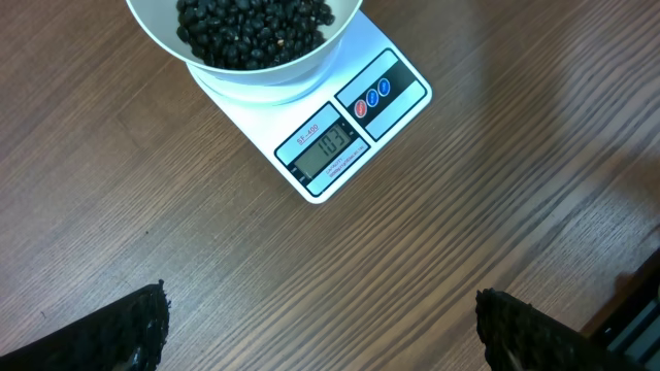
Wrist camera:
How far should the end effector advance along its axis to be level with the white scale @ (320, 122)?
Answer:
217 mm along the approach axis.
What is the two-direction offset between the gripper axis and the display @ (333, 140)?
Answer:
It's 2 mm to the right and 21 mm down in the gripper's frame.
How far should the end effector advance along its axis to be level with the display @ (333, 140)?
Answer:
211 mm along the approach axis.
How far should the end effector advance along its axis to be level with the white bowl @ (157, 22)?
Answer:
188 mm along the approach axis.
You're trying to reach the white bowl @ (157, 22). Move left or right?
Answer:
It's left for the white bowl @ (157, 22).
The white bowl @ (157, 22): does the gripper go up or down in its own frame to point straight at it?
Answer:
It's up.
